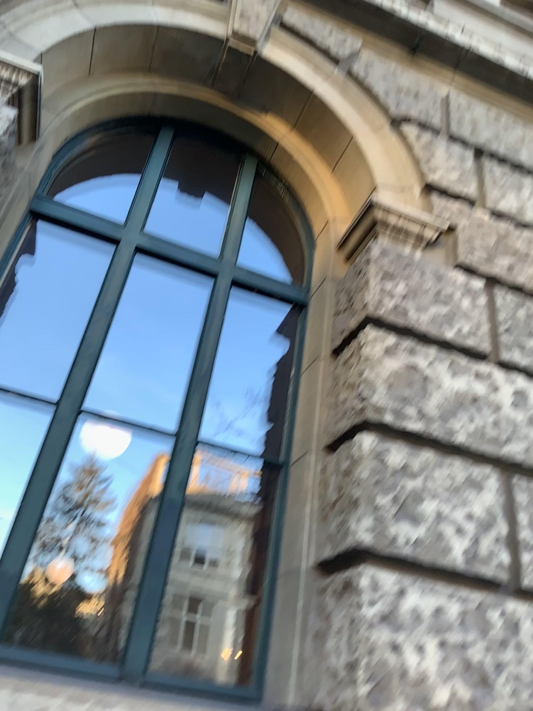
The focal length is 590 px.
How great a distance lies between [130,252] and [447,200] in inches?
68.9

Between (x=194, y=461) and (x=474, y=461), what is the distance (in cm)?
121

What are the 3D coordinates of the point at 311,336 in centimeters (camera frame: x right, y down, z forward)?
(24, -6, 312)

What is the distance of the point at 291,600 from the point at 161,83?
2873 millimetres

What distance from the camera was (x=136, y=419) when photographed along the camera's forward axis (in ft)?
8.74

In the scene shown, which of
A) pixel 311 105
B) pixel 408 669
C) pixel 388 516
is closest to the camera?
pixel 408 669

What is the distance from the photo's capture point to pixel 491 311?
9.24ft

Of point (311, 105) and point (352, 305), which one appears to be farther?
point (311, 105)

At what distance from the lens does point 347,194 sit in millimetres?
3383

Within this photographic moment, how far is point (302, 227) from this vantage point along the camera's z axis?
3.61m

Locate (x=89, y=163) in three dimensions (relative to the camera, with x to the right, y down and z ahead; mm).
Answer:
(-1261, -1316, 4219)

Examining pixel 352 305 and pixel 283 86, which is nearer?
pixel 352 305

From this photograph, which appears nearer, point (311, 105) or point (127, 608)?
point (127, 608)

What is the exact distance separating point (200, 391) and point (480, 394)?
50.2 inches

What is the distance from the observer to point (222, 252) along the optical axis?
3.34m

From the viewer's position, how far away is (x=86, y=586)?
231 cm

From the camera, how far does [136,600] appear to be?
232 cm

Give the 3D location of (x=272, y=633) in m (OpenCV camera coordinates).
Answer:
(0.03, 1.15, 2.39)

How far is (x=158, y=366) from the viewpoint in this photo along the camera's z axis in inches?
114

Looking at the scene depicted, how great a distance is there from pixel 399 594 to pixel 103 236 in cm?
223

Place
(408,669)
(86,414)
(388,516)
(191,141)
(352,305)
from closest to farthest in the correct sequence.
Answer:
(408,669)
(388,516)
(86,414)
(352,305)
(191,141)

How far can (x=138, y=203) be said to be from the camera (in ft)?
10.8

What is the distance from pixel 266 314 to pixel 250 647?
1.71 meters
